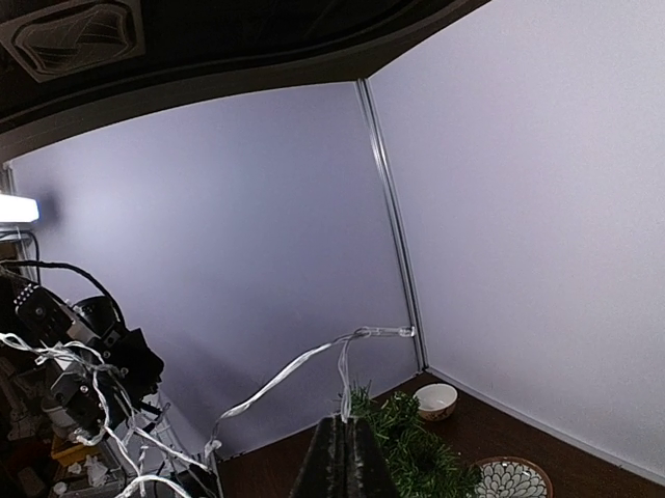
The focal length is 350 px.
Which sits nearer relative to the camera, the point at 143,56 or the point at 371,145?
the point at 371,145

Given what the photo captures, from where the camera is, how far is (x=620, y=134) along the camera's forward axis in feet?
1.333

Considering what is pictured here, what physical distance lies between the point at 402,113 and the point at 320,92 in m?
0.239

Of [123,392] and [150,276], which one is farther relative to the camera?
[150,276]

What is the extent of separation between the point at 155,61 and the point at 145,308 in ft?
8.250

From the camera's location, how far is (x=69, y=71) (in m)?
1.811

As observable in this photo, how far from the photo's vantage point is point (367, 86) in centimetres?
98.9

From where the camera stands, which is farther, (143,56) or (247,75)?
(247,75)

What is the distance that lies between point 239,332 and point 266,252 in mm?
222

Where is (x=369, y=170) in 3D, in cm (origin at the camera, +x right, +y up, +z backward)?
(9.3, 22.3, -101.5)

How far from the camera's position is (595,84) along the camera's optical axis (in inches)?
16.35

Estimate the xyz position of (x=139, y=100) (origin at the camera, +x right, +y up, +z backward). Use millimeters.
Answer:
(-1784, 1325, -2646)

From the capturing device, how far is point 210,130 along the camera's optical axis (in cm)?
81.7

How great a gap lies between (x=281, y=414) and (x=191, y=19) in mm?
2616

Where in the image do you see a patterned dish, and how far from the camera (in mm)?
(509,480), 542 mm

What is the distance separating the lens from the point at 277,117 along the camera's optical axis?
888 mm

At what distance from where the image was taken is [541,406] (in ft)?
2.244

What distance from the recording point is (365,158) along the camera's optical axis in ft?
3.301

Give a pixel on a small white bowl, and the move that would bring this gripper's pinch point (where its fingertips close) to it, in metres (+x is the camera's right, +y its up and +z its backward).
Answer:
[436,398], offset (0.264, -0.353, -0.769)
